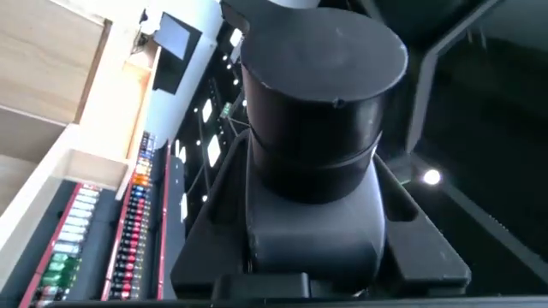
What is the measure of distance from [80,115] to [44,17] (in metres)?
0.242

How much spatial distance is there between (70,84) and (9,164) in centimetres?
28.2

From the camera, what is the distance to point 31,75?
70.1 cm

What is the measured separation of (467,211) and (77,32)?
2526 millimetres

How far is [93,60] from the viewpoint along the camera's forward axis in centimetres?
72.5

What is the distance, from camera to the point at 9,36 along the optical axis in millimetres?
653

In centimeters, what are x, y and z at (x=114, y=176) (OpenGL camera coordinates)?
(-52.8, -8.2, -91.6)

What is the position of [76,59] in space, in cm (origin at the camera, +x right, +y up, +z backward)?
(-51.1, 24.0, -71.5)

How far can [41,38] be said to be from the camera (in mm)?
672

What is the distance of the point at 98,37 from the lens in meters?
0.705

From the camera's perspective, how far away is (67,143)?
0.715m

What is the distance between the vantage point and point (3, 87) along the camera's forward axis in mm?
694

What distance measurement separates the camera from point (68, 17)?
26.28 inches

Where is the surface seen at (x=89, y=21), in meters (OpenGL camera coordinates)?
(-0.457, 0.323, -0.684)

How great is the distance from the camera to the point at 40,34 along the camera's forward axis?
0.669m
